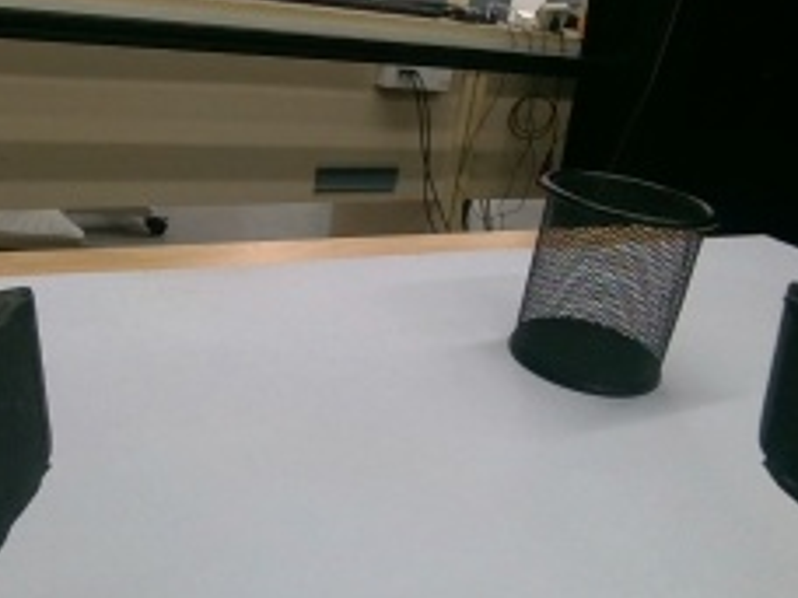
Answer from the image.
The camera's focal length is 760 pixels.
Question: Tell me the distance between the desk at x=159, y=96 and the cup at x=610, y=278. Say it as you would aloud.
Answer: One hundred twenty-four centimetres.

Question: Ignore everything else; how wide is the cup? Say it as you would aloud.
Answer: Eight centimetres.

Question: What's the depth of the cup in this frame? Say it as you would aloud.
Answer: Thirty-seven centimetres.

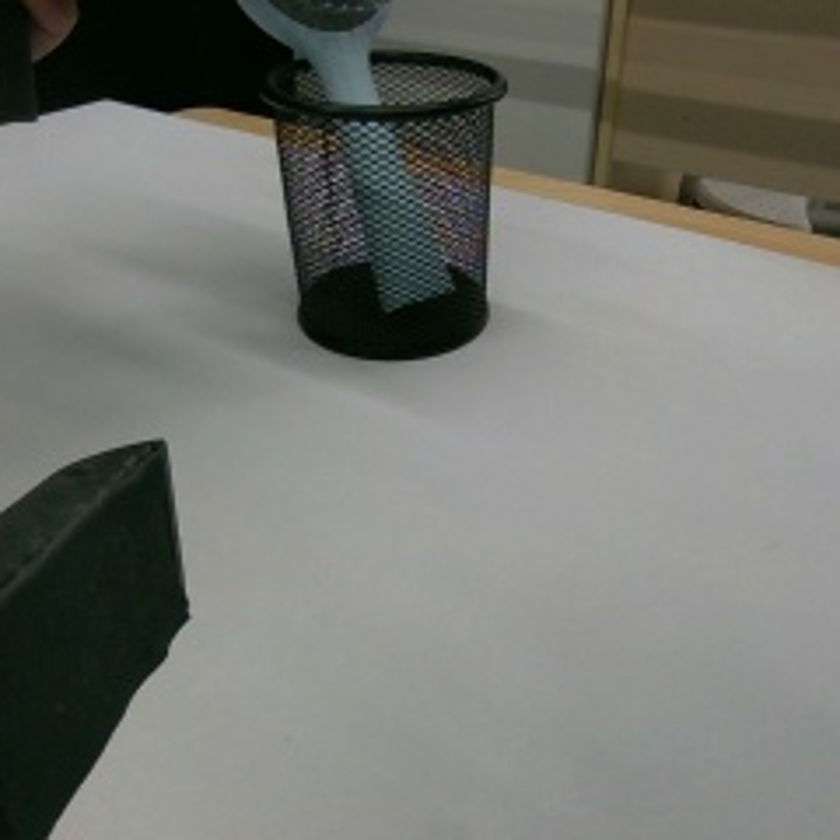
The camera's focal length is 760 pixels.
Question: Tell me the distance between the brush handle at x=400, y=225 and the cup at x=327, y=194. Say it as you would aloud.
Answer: Three centimetres.

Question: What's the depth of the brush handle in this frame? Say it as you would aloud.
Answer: Twenty-seven centimetres.

